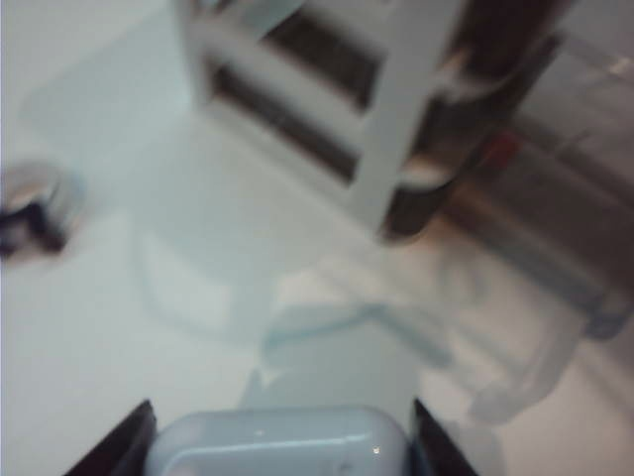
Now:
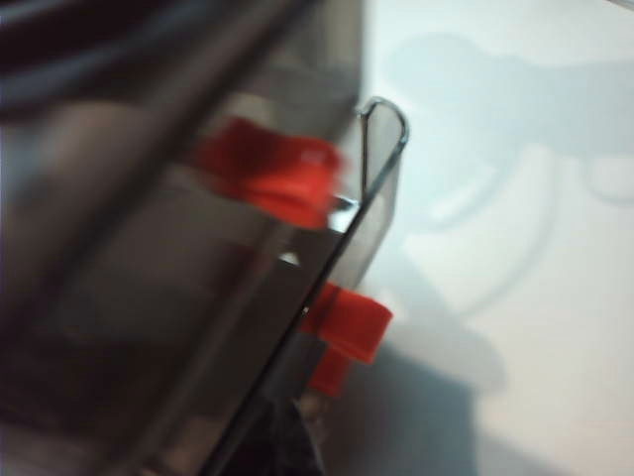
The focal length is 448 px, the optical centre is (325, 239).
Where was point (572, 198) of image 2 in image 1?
out of view
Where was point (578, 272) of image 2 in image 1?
out of view
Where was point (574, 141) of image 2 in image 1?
out of view
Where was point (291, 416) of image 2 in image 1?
on the gripper
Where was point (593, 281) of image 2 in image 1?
out of view
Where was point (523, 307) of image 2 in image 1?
out of view
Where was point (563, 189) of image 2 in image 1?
out of view
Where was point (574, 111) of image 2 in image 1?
out of view
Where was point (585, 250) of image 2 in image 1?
out of view
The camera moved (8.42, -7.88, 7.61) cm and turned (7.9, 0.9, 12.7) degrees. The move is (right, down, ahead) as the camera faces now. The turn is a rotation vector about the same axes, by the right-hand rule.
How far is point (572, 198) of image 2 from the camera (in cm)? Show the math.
Match in image 1: out of view, so can't triangulate
Depth ≈ 23.8 cm
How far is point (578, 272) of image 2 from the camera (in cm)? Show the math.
Match in image 1: out of view, so can't triangulate
Depth ≈ 21.2 cm
